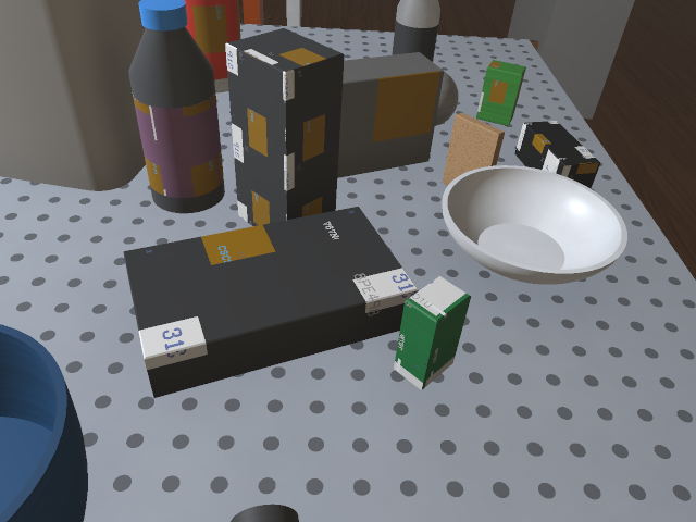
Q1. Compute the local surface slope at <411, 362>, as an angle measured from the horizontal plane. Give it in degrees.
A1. 90

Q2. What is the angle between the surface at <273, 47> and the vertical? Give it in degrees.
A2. 90

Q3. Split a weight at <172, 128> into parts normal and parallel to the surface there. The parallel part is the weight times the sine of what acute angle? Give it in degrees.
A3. 90

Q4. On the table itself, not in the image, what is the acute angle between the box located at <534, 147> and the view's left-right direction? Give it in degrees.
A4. 77

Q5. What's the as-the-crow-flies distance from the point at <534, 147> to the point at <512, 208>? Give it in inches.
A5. 3.7

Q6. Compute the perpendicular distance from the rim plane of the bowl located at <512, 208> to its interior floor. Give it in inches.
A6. 1.3

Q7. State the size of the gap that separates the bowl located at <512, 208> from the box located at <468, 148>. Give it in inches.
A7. 0.2

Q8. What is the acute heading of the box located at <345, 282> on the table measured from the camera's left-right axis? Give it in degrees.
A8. 23

